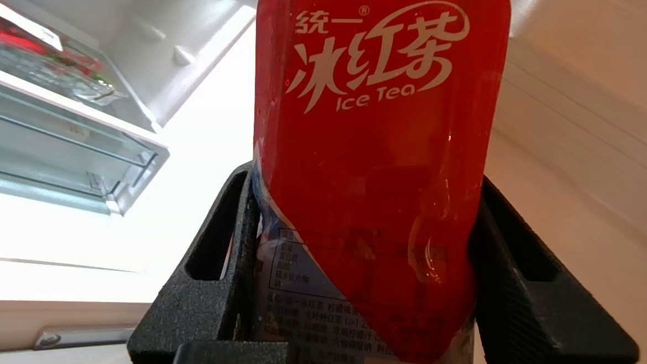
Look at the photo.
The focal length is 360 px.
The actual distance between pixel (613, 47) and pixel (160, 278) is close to 37.4 centimetres.
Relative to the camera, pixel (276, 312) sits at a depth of 7.8 centimetres.
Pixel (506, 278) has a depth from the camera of 7.2 centimetres.
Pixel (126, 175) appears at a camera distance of 40.8 centimetres.
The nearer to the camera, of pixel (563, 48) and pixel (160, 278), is pixel (563, 48).
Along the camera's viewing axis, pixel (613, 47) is 13.3 centimetres out.
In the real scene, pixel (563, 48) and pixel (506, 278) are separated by 10.9 centimetres, point to point.
